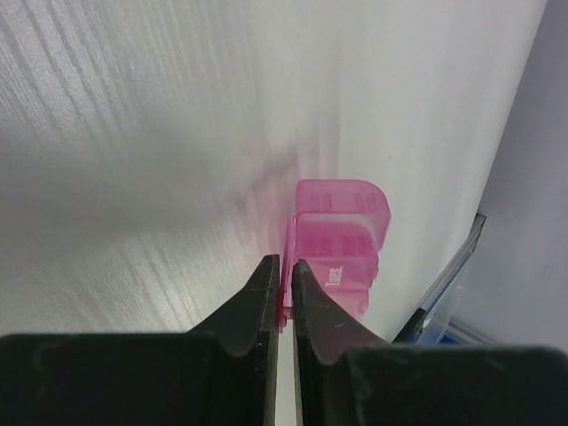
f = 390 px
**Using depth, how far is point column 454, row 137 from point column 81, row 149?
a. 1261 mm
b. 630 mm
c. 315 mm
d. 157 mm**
c.

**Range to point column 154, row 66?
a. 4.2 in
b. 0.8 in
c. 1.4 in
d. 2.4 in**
a.

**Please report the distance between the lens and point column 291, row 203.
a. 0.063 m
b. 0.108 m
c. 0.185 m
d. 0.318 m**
c.

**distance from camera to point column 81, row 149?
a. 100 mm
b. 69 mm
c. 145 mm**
a.

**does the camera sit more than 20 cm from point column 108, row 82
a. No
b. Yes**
a.

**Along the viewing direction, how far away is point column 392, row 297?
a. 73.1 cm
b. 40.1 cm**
b.

